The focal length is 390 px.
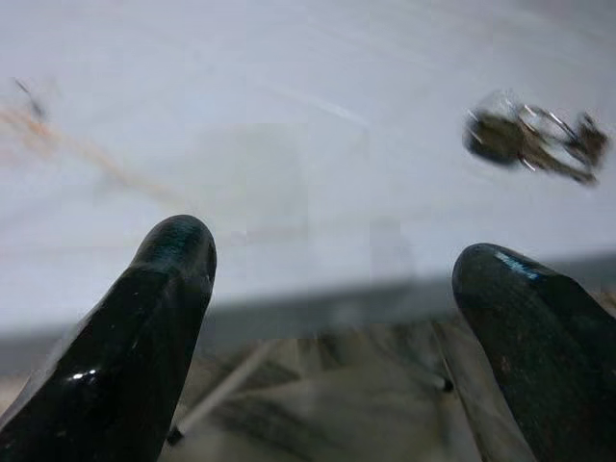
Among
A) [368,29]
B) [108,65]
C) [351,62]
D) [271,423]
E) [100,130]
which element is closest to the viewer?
[100,130]

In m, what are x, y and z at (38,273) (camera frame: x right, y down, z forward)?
(-0.114, 0.017, 0.161)

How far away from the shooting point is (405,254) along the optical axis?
19.0cm

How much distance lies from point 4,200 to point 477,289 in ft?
0.674

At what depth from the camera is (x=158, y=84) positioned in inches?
10.04

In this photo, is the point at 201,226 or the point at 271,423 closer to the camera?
the point at 201,226

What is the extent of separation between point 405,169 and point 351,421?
2.449 ft

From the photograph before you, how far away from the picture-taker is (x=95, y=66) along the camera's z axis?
25.9 centimetres

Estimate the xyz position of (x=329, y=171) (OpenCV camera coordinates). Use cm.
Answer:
(1.0, -3.4, 22.1)

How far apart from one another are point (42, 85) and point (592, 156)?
357 mm

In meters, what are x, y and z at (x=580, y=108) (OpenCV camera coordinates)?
(0.209, -0.096, 0.302)

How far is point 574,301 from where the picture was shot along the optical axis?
0.230 feet

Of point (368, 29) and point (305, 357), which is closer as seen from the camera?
point (368, 29)

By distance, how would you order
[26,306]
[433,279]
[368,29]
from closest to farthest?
1. [26,306]
2. [433,279]
3. [368,29]

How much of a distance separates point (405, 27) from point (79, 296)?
0.358m

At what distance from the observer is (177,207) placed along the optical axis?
0.191 meters

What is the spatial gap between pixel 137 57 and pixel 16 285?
0.186 meters

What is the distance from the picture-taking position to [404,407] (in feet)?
2.800

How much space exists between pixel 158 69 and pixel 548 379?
0.926 feet

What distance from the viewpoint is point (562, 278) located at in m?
0.076

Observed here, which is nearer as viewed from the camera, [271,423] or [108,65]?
[108,65]

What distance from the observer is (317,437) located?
0.813 meters

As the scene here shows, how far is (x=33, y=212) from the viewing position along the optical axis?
7.04 inches
